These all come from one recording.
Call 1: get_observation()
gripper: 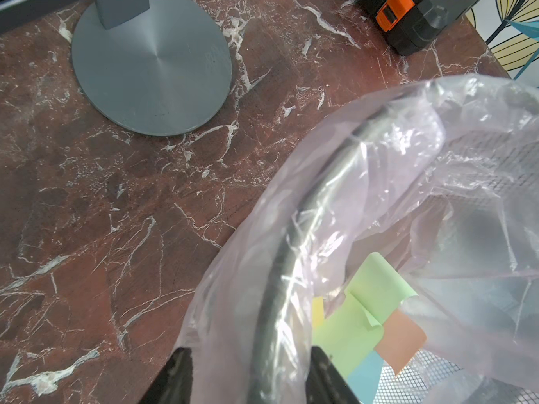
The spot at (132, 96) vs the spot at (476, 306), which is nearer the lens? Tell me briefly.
The spot at (476, 306) is in front.
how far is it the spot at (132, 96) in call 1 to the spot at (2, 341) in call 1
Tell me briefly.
Roughly 29.1 cm in a straight line.
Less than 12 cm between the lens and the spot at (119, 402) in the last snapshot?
Nope
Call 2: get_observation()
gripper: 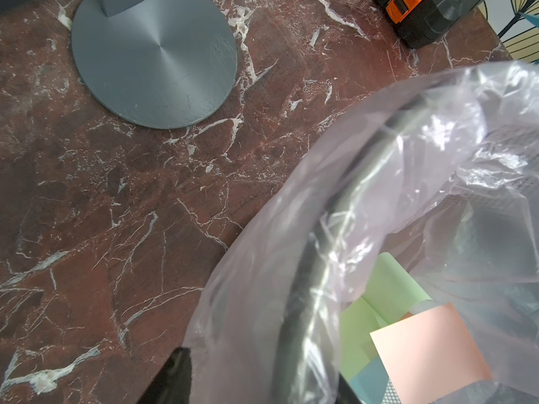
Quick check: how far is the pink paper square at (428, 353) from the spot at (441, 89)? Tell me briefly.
Just about 20.2 cm.
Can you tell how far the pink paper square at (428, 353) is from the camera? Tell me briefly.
Somewhere near 21.3 cm.
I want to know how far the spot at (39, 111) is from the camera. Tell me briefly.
27.9 cm from the camera.
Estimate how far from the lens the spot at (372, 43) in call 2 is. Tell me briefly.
About 45.9 cm.
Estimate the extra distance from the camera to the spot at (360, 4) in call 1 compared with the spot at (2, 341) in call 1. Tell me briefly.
Roughly 24.5 cm farther from the camera.
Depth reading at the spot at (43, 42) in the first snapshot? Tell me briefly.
Somewhere near 30.4 cm.
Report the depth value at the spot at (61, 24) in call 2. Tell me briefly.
The spot at (61, 24) in call 2 sits about 30.1 cm away.
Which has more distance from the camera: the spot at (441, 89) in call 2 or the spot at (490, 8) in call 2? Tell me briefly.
The spot at (490, 8) in call 2 is the more distant one.
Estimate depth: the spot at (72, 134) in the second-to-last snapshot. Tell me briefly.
Roughly 29.8 cm.
